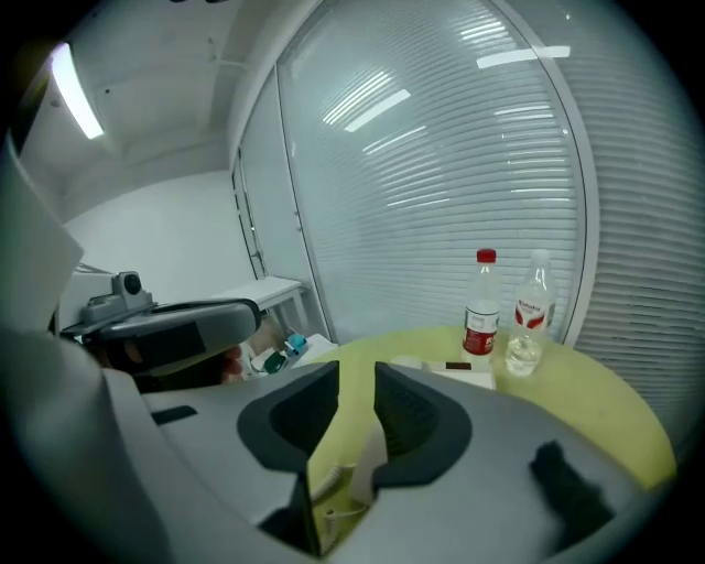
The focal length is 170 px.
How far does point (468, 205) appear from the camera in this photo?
34.9 cm

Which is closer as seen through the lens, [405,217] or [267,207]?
[405,217]

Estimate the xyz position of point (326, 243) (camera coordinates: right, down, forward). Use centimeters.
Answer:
(-14.7, -18.3, 83.4)

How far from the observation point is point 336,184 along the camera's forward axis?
645 millimetres

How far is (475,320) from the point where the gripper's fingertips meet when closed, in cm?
26.3

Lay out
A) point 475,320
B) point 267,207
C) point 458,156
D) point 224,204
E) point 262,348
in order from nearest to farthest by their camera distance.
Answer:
1. point 475,320
2. point 458,156
3. point 267,207
4. point 262,348
5. point 224,204

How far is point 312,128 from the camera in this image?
615 mm

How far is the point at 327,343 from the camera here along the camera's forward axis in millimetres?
809

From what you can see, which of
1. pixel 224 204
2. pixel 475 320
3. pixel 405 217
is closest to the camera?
pixel 475 320

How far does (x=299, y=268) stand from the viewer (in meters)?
1.11

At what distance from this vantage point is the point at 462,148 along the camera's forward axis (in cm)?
30.2

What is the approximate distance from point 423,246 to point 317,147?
0.65 m

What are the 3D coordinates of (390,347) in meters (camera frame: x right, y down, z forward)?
(0.089, 0.172, 0.398)

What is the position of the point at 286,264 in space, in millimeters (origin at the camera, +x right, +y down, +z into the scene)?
(-542, -117, 1259)

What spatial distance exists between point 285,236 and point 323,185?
0.55 metres

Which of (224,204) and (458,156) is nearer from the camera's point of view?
(458,156)

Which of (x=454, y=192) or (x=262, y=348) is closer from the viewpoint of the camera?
(x=454, y=192)

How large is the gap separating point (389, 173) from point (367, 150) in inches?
5.08

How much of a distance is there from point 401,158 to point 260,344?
93.31 inches

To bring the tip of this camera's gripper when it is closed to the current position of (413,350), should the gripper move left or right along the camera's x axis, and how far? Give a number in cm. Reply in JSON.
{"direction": "right", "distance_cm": 14.6}

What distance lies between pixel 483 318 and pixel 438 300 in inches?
10.57

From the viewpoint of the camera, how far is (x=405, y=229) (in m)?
0.51

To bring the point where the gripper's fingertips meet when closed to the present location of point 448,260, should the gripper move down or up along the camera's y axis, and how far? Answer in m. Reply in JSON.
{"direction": "up", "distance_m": 0.108}

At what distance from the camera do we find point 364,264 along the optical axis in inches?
27.37

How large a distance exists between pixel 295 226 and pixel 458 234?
87.4 cm

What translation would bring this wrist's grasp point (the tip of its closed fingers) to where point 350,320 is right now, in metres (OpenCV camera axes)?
(-0.018, 0.173, 0.807)

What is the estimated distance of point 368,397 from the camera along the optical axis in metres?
0.28
